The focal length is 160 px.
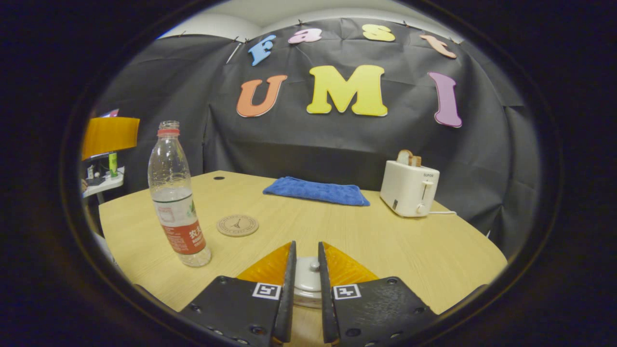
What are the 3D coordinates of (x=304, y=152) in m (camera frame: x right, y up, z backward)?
(-0.025, 0.129, -0.671)

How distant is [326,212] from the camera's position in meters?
0.41

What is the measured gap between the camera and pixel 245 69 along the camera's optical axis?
0.75 meters

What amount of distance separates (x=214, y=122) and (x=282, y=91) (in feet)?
1.75

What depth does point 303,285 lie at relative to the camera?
0.251 ft

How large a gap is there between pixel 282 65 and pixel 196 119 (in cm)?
71.6

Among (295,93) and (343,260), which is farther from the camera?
(295,93)

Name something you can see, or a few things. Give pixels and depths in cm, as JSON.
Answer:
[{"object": "light wooden table", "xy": [409, 246], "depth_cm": 23.6}, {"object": "white two-slot toaster", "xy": [409, 188], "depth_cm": 35.5}, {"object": "small round tan coaster", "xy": [237, 225], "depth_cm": 28.6}, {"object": "folded blue towel", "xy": [316, 191], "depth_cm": 52.3}, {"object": "white ceramic teapot lid", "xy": [308, 273], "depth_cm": 8.9}]

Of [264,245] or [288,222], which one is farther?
[288,222]

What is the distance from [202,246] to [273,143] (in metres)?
0.63

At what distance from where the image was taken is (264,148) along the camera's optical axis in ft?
2.40

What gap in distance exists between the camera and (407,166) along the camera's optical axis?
36.8 cm

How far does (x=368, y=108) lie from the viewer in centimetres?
54.9

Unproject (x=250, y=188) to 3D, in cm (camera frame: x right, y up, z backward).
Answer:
(-23.2, -4.6, -56.5)

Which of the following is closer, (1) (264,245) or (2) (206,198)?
(1) (264,245)

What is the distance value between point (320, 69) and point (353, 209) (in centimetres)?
75.1

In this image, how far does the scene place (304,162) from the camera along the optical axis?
0.68 metres

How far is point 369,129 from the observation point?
0.56m
